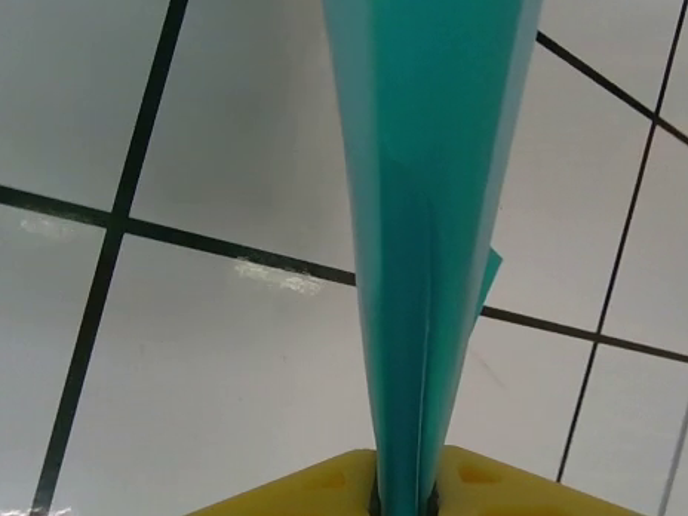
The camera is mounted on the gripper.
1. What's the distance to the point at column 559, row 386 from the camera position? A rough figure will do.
Around 0.24 m.
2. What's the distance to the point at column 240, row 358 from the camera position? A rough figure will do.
Around 0.17 m.
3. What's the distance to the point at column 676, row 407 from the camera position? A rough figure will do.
Around 0.29 m.
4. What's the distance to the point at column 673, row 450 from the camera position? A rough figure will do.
Around 0.30 m.
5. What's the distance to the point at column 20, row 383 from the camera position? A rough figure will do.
Around 0.14 m.
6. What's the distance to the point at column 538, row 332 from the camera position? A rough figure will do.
Around 0.23 m.
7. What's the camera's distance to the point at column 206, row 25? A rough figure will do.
Around 0.15 m.
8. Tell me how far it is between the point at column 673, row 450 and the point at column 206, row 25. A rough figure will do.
Around 0.30 m.
